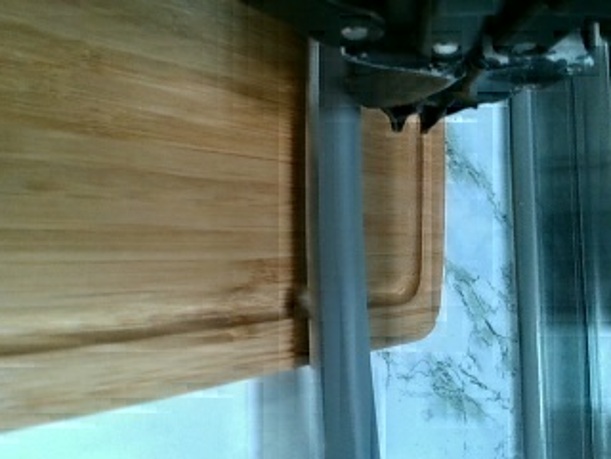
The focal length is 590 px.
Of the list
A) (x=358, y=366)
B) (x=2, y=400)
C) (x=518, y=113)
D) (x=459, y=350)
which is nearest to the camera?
(x=2, y=400)

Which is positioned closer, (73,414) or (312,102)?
(73,414)

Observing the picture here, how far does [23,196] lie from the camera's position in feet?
0.41

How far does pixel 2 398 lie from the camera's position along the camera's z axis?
0.386 feet

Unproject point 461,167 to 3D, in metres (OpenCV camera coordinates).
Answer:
(0.077, -0.031, 0.291)

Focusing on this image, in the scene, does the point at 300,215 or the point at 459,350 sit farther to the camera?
the point at 459,350

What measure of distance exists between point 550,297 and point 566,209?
47mm

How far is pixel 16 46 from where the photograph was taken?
0.13 meters

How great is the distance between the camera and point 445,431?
26.0cm

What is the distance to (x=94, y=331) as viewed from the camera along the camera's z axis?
132 mm

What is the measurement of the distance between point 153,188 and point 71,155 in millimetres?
21

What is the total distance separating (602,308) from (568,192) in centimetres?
6.2

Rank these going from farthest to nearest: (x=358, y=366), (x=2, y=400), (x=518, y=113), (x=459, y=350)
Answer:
(x=518, y=113)
(x=459, y=350)
(x=358, y=366)
(x=2, y=400)

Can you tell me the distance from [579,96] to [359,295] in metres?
0.21

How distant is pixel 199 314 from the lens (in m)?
0.15

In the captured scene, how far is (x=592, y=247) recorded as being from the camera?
0.30 metres

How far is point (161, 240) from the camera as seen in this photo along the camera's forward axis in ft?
0.48

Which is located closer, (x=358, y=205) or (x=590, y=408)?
(x=358, y=205)

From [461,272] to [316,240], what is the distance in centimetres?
13.6

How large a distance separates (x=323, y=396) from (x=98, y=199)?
0.08m

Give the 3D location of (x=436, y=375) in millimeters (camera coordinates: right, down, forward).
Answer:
(58, 64, 260)

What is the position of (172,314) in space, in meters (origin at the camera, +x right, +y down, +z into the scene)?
(-0.033, 0.021, 0.147)

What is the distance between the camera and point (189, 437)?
0.17m
